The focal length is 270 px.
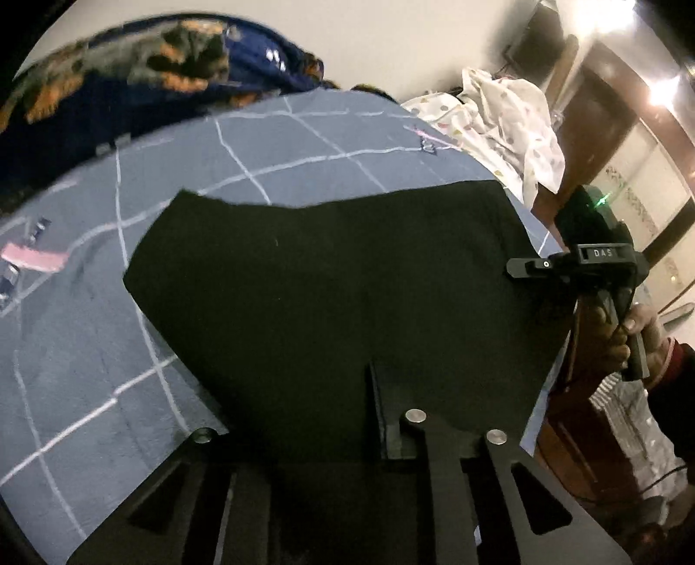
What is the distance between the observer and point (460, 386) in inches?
5.92

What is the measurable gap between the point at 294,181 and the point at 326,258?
110 mm

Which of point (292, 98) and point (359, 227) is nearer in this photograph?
point (359, 227)

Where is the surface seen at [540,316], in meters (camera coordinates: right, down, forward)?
(0.174, 0.020, 0.197)

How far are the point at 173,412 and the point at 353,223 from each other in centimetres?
17.6

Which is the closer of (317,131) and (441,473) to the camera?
(441,473)

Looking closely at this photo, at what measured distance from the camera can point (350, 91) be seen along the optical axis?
47.5cm

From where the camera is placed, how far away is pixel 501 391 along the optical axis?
15.5cm

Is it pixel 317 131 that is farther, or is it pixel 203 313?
pixel 317 131

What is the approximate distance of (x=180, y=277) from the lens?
0.133m

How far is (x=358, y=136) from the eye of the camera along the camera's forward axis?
333 millimetres

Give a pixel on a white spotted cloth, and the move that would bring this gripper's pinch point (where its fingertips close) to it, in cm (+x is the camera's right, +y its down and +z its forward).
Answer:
(508, 117), offset (58.1, -67.1, 54.9)

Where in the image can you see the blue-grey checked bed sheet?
(78, 348)

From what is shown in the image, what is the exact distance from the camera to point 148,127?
206mm

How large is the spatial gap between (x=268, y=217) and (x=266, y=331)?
88mm

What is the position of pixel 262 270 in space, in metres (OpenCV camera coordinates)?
(-0.050, -0.014, 0.150)

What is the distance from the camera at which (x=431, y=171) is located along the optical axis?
0.345 meters

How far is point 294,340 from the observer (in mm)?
134

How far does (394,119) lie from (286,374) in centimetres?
50.4
